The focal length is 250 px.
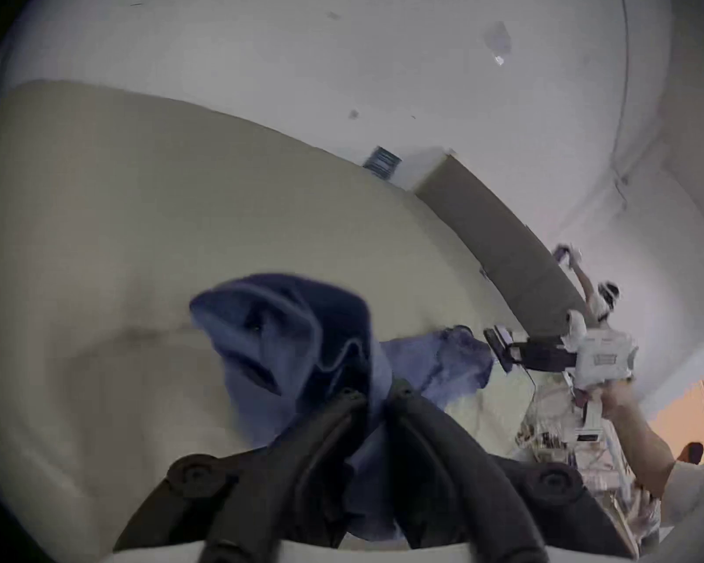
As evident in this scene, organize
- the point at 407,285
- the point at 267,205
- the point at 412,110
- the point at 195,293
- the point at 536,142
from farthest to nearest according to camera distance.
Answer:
the point at 536,142
the point at 412,110
the point at 407,285
the point at 267,205
the point at 195,293

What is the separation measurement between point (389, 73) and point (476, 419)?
117.4 cm

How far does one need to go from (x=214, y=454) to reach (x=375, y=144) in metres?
1.210

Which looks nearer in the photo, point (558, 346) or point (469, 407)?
point (558, 346)

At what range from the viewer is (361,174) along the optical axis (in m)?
0.975

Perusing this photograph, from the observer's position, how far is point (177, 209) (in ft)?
1.035

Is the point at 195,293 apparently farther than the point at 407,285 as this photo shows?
No

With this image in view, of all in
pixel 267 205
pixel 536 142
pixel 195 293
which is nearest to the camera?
pixel 195 293

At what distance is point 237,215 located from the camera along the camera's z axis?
390 millimetres

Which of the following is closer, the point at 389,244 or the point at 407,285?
the point at 407,285

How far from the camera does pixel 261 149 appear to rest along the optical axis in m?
0.617

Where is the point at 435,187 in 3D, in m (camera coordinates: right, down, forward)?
(0.437, -0.503, 1.209)

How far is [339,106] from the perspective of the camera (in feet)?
2.718

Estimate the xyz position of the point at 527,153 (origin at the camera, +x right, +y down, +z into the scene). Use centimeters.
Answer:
(139.6, -104.3, 148.9)

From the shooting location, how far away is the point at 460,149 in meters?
1.259

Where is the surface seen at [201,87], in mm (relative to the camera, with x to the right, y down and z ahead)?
(-515, -617, 548)

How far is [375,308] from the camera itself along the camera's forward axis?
43.9cm

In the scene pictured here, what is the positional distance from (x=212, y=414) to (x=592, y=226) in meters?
5.656

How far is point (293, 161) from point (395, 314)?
0.536 meters

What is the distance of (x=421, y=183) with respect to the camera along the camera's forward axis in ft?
4.188

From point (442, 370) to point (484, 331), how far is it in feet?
1.061

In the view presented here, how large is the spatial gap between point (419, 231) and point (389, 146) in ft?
1.743

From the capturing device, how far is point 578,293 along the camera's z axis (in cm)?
69.0
